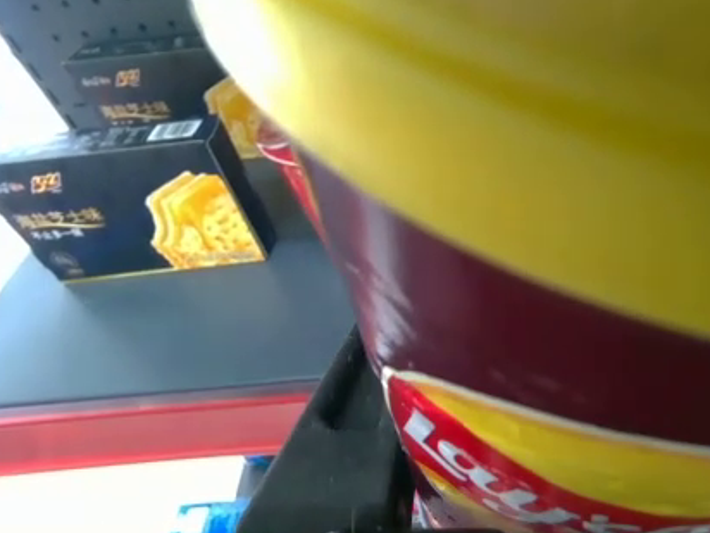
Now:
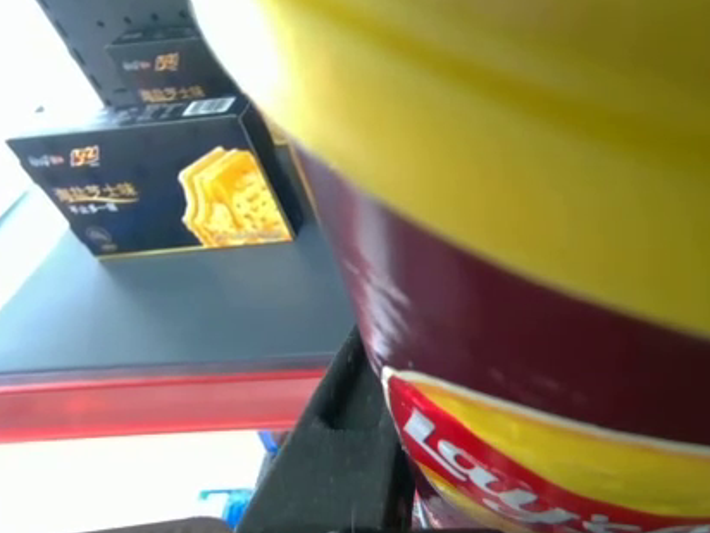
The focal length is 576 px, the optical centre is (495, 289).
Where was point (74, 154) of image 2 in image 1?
[35, 181]
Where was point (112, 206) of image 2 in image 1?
[78, 231]
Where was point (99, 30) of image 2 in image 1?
[54, 44]
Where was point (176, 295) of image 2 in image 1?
[148, 320]
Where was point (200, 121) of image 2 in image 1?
[166, 146]
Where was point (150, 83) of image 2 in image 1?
[111, 99]
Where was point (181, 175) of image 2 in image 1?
[148, 199]
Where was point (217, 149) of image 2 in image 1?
[185, 173]
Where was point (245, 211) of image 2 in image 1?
[216, 233]
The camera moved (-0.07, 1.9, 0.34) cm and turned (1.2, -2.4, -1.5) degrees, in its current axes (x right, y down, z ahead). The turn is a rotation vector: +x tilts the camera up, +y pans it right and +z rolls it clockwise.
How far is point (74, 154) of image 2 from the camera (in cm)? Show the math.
Same point in image 1: (35, 181)
Lens distortion: small
Corrected for the turn = (35, 181) rotated by (-1.2, 2.4, 1.5) degrees = (78, 185)
Parallax in y = 185 - 154 = 31 px
Pixels from centre = 185 - 289 = -104 px
Depth = (focal length * move down - pixels from centre * move ahead) / parallax = (576 * 1.9 - (-104) * 0.34) / 31 = (1094.4 - (-35.36)) / 31 = 1129.76 / 31 = 36.4 cm
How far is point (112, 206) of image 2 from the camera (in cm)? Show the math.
Same point in image 1: (78, 231)
Lens distortion: small
Corrected for the turn = (78, 231) rotated by (-1.2, 2.4, 1.5) degrees = (116, 234)
Parallax in y = 234 - 206 = 28 px
Pixels from centre = 234 - 289 = -55 px
Depth = (focal length * move down - pixels from centre * move ahead) / parallax = (576 * 1.9 - (-55) * 0.34) / 28 = (1094.4 - (-18.7)) / 28 = 1113.1 / 28 = 39.8 cm
